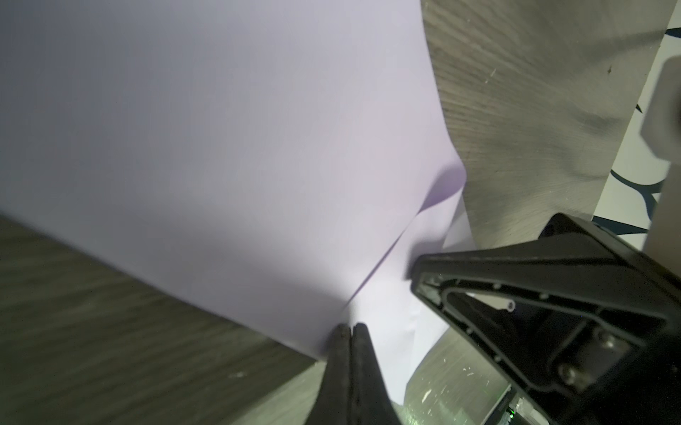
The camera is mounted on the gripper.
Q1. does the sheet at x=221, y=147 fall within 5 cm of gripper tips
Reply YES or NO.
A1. NO

